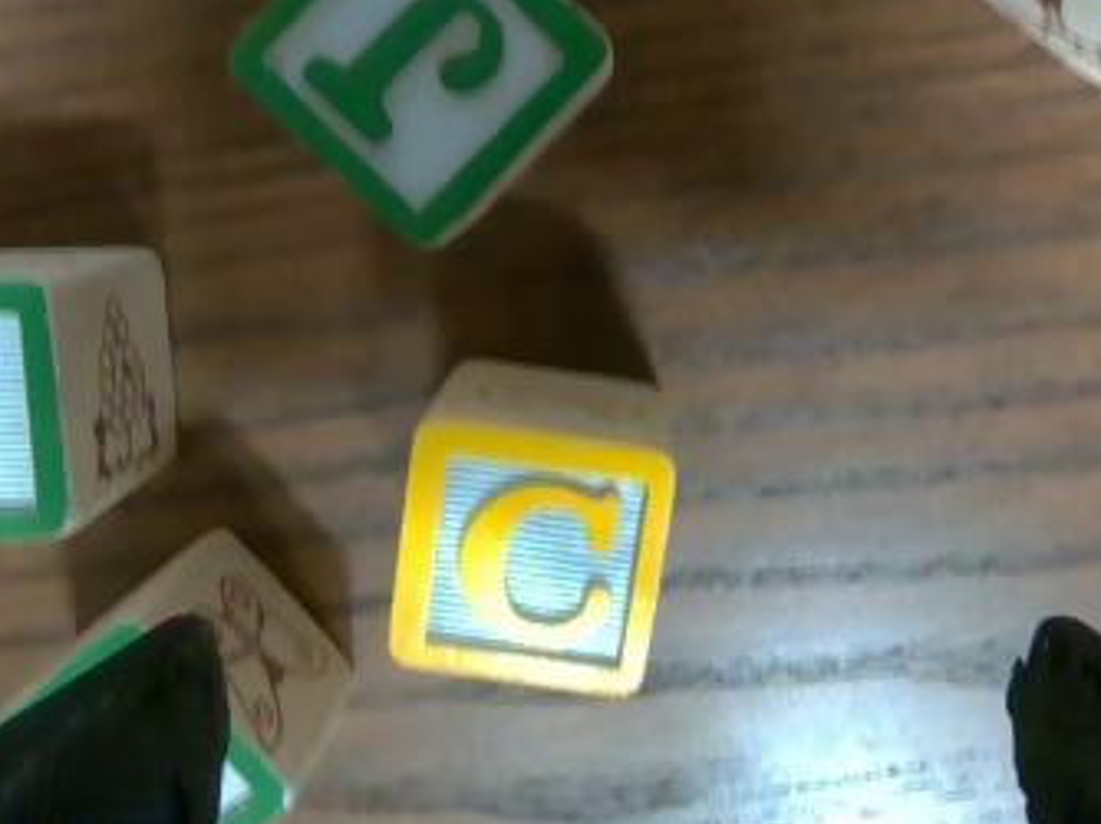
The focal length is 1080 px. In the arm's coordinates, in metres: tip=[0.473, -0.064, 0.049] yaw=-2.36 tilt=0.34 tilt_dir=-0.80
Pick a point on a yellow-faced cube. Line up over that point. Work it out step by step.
Yellow-faced cube: pixel (542, 492)
Spot straight below the gripper: (601, 574)
Error right in the image ≈ -0.006 m
Error up in the image ≈ 0.009 m
Image right, in the arm's axes = (cos(yaw), sin(yaw)) = (cos(-2.36), sin(-2.36)) = (-0.710, -0.704)
Image up, in the arm's axes = (-sin(yaw), cos(yaw)) = (0.704, -0.710)
Move = error right × image right + error up × image up = -0.006 × (-0.710, -0.704) + 0.009 × (0.704, -0.710) = (0.011, -0.002) m
New position = tip + move = (0.473, -0.064) + (0.011, -0.002) = (0.484, -0.066) m
Length of the move = √(0.011² + (-0.002)²) = 0.011 m
Lined up before the move (within 0.02 m)? 0.011 < 0.02, so yes
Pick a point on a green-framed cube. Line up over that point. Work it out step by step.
Green-framed cube: pixel (423, 54)
Spot straight below the gripper: (601, 574)
Error right in the image ≈ -0.019 m
Error up in the image ≈ 0.056 m
Image right, in the arm's axes = (cos(yaw), sin(yaw)) = (cos(-2.36), sin(-2.36)) = (-0.710, -0.704)
Image up, in the arm's axes = (-sin(yaw), cos(yaw)) = (0.704, -0.710)
Move = error right × image right + error up × image up = -0.019 × (-0.710, -0.704) + 0.056 × (0.704, -0.710) = (0.053, -0.026) m
New position = tip + move = (0.473, -0.064) + (0.053, -0.026) = (0.526, -0.090) m
Length of the move = √(0.053² + (-0.026)²) = 0.059 m
Lined up before the move (within 0.02 m)? 0.059 ≥ 0.02, so no
